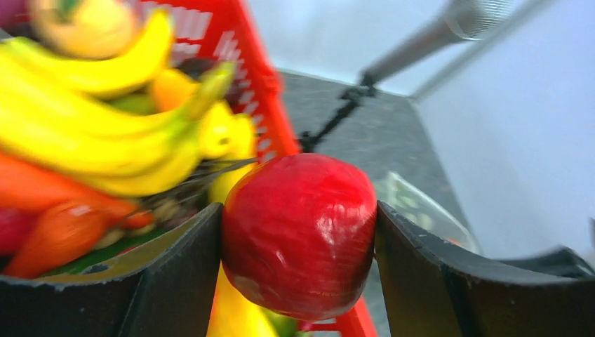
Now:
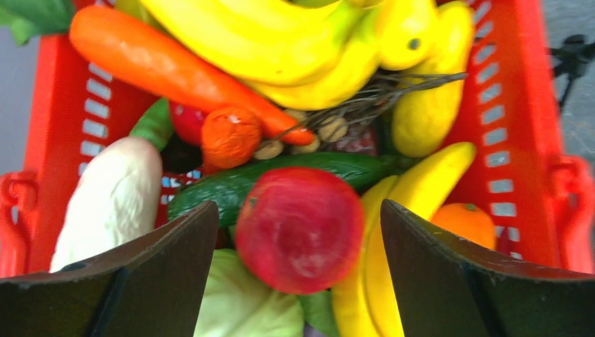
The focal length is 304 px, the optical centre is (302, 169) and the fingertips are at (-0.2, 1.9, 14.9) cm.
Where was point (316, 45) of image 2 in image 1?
[158, 143]
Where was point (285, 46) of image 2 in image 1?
[130, 145]
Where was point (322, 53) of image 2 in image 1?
[163, 148]
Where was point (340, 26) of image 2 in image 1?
[176, 131]
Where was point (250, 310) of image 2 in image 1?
out of view
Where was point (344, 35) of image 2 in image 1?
[178, 137]
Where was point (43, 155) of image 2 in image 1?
out of view
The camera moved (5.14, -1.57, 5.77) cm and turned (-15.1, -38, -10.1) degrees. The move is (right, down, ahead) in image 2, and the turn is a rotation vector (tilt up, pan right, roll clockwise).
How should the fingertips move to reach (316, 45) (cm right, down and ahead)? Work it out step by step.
In image 1: (158, 143)
Lens distortion: small
Corrected for the turn = (158, 143) rotated by (15.1, 38, 10.1) degrees = (383, 54)
Disparity in x = 383 - 316 = 67 px
Pixels from centre = 383 - 302 = 81 px
Depth = (focal length × move right - pixels from centre × move ahead) / disparity = (304 × 5.14 - 81 × 5.77) / 67 = (1562.56 - 467.37) / 67 = 1095.19 / 67 = 16.3 cm
Right of the camera = (x - centre x) × depth / focal length = (316 - 302) × 16.3 / 304 = 0.8 cm
Down from the camera = (y - centre y) × depth / focal length = (45 - 169) × 16.3 / 304 = -6.6 cm
From the fingertips = (right, down, depth) - fingertips = (0.8, -6.6, 16.3) - (-0.2, 1.9, 14.9) = (1.0, -8.5, 1.4) cm
Between the fingers? no
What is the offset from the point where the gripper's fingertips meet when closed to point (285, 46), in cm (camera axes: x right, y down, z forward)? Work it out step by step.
In image 1: (130, 145)
Lens distortion: small
Corrected for the turn = (130, 145) rotated by (15.1, 38, 10.1) degrees = (358, 55)
Disparity in x = 358 - 285 = 73 px
Pixels from centre = 358 - 302 = 56 px
Depth = (focal length × move right - pixels from centre × move ahead) / disparity = (304 × 5.14 - 56 × 5.77) / 73 = (1562.56 - 323.12) / 73 = 1239.44 / 73 = 17.0 cm
Right of the camera = (x - centre x) × depth / focal length = (285 - 302) × 17.0 / 304 = -1.0 cm
Down from the camera = (y - centre y) × depth / focal length = (46 - 169) × 17.0 / 304 = -6.9 cm
From the fingertips = (right, down, depth) - fingertips = (-1.0, -6.9, 17.0) - (-0.2, 1.9, 14.9) = (-0.8, -8.8, 2.1) cm
Between the fingers? no
